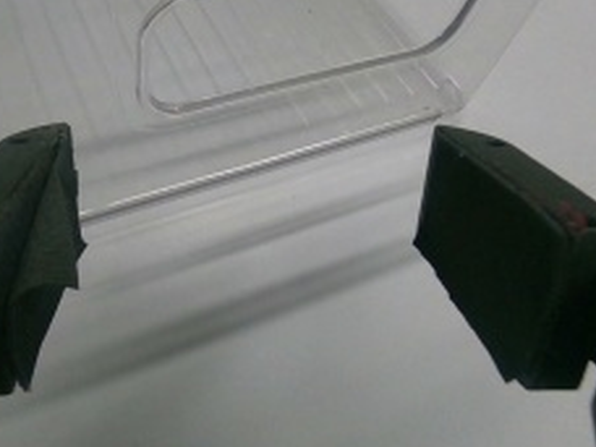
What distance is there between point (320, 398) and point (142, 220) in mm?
63

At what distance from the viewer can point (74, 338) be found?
0.128 m

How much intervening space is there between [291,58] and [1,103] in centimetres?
11.5

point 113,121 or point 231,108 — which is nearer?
point 113,121

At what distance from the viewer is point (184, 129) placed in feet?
0.542

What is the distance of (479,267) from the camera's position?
0.095 m

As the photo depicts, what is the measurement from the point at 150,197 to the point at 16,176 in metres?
0.073

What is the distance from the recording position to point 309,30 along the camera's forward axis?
8.00 inches

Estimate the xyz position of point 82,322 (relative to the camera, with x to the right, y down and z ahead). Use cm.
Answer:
(-5.1, 2.4, 13.0)

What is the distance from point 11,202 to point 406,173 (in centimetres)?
12.9

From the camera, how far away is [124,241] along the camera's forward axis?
14.3 cm

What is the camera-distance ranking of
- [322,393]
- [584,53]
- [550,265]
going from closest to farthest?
[550,265] < [322,393] < [584,53]

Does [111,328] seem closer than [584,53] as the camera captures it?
Yes

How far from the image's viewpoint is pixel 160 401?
0.126m

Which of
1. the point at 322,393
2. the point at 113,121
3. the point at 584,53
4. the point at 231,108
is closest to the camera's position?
the point at 113,121

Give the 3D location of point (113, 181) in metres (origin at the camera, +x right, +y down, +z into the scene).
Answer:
(-0.051, -0.011, 0.150)

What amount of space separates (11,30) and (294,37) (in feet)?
0.424

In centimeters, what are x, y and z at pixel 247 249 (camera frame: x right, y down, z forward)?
(-1.4, 0.7, 15.1)

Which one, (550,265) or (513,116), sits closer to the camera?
(550,265)

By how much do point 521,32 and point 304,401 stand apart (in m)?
0.175

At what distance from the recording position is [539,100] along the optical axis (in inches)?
8.40

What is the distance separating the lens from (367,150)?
181 mm

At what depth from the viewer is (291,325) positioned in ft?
0.471
